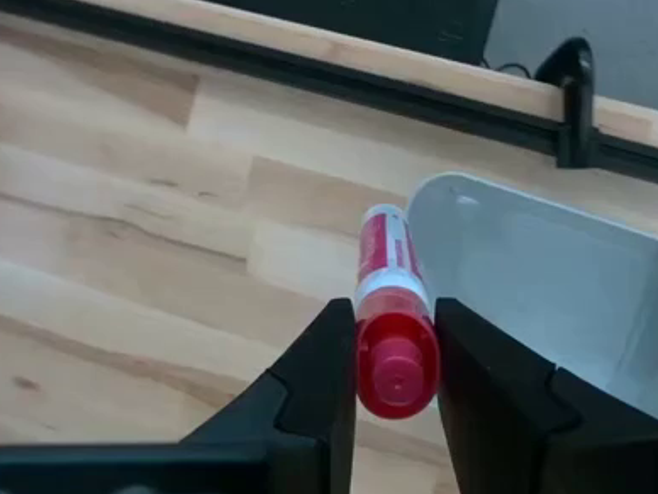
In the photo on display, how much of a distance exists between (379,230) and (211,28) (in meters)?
0.293

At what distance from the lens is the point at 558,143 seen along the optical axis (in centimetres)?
33.7

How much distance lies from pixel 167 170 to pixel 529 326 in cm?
28.3

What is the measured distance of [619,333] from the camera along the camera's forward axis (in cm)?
36.4

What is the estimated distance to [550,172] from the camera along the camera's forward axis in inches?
14.29

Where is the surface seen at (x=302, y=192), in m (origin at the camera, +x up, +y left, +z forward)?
(0.039, 0.018, 0.395)

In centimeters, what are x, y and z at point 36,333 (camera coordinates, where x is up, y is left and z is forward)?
(-6.8, 23.0, 44.4)

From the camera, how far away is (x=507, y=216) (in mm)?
367

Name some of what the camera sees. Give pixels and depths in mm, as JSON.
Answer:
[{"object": "white bin", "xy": [609, 314], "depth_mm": 364}]

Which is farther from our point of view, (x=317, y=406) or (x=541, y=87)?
(x=541, y=87)

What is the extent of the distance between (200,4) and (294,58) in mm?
82

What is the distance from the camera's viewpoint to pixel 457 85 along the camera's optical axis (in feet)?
1.196

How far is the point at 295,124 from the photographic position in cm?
39.1

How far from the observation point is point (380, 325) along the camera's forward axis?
100 mm

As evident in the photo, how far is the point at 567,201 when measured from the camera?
363 mm

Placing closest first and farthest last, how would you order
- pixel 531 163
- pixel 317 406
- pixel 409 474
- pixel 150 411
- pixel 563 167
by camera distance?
pixel 317 406
pixel 563 167
pixel 531 163
pixel 409 474
pixel 150 411

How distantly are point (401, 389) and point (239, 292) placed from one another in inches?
12.81

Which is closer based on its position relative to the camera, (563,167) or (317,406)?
(317,406)
